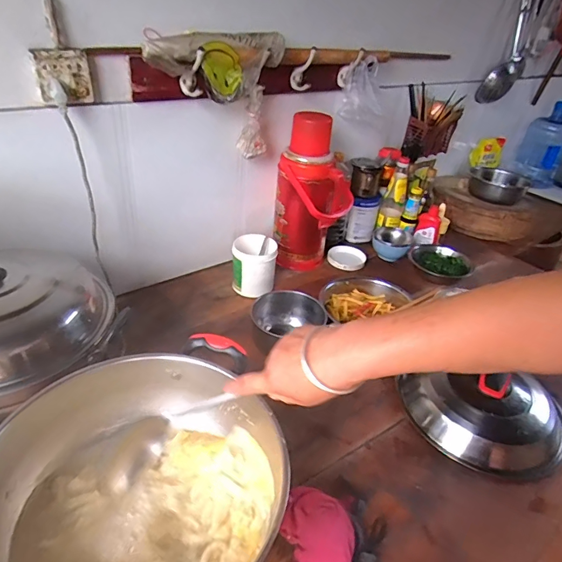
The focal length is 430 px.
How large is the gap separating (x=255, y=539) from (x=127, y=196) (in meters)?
0.751

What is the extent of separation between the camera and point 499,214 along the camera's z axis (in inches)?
57.98

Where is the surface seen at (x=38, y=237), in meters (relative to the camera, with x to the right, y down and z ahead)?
(-0.474, -0.086, 0.833)

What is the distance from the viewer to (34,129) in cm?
74.7

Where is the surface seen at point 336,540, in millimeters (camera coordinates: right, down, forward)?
(74, 349, 573)

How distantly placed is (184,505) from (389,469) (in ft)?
1.202

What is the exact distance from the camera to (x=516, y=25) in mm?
1636

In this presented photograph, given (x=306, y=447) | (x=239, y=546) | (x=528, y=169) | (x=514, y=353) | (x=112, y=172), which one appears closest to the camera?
(x=514, y=353)

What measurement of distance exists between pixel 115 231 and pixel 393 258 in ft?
2.688

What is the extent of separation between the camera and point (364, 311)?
41.41 inches

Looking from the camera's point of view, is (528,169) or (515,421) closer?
(515,421)

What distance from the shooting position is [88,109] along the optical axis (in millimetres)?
826

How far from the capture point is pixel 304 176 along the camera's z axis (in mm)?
1108

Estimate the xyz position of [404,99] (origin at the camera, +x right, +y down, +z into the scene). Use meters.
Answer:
(0.413, -0.608, 1.427)

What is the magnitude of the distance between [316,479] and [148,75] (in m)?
0.822

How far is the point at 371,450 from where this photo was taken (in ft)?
2.485

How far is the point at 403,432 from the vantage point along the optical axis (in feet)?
2.664

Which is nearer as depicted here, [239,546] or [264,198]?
[239,546]

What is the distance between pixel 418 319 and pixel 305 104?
3.123 feet

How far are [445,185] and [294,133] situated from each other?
844mm

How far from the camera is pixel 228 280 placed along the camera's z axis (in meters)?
1.182

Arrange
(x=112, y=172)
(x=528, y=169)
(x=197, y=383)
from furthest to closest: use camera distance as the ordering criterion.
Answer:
(x=528, y=169)
(x=112, y=172)
(x=197, y=383)

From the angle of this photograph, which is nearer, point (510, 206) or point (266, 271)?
point (266, 271)
